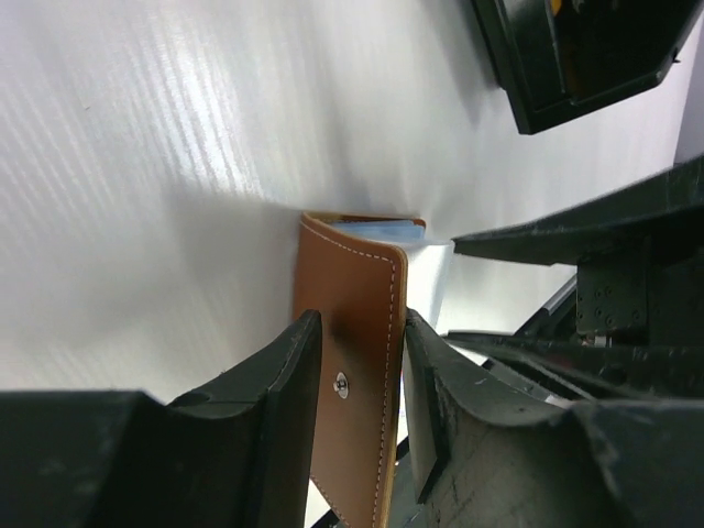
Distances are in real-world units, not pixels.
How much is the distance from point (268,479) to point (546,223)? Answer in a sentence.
The estimated distance from point (546,223) to point (268,479) is 17.8 centimeters.

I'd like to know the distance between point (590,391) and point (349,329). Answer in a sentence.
Point (590,391) and point (349,329) are 11.6 centimeters apart.

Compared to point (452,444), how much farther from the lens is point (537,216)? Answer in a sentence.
With point (452,444) set to zero depth, point (537,216) sits at 26.5 centimeters.

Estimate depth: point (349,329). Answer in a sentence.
The distance from the camera to point (349,329) is 15.2 centimeters.

